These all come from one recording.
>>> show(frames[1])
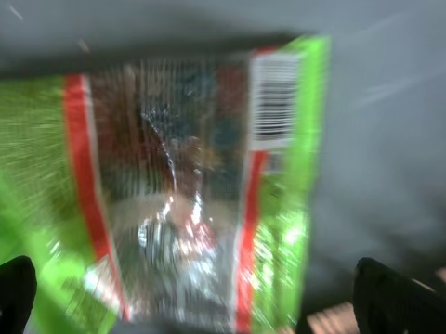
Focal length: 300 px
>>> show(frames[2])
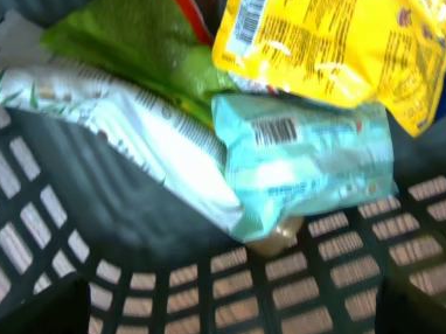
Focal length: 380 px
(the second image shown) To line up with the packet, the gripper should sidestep right.
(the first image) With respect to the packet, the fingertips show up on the right side of the frame.
